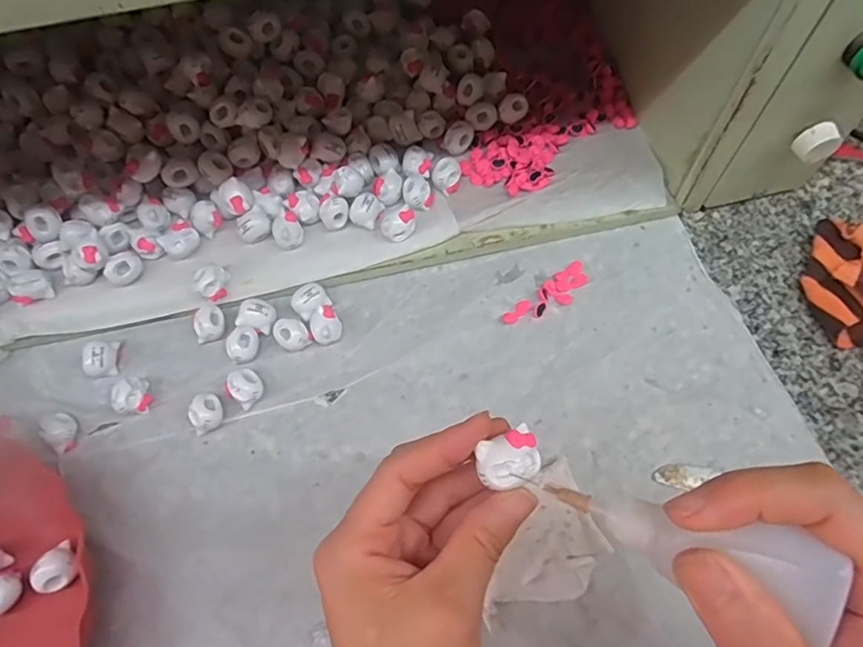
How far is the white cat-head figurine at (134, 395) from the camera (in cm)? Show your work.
Edges: (110, 396), (153, 396)
Actual size ≈ 3.0 cm
Size in the image = 153 − 110 = 43 px
Focal length ≈ 550 px
Depth = focal length × actual size / size in the image = 550 × 3.0 / 43 = 38.4 cm
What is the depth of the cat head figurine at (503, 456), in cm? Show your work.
Edges: (477, 473), (537, 447)
Actual size ≈ 2.6 cm
Size in the image = √((537 − 477)² + (473 − 447)²) = 65 px
Depth = focal length × actual size / size in the image = 550 × 2.6 / 65 = 22.0 cm
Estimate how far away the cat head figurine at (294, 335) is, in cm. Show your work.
Edges: (272, 334), (309, 334)
Actual size ≈ 2.6 cm
Size in the image = 309 − 272 = 37 px
Depth = focal length × actual size / size in the image = 550 × 2.6 / 37 = 38.6 cm
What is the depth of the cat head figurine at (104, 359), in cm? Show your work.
Edges: (81, 359), (118, 359)
Actual size ≈ 2.6 cm
Size in the image = 118 − 81 = 37 px
Depth = focal length × actual size / size in the image = 550 × 2.6 / 37 = 38.6 cm
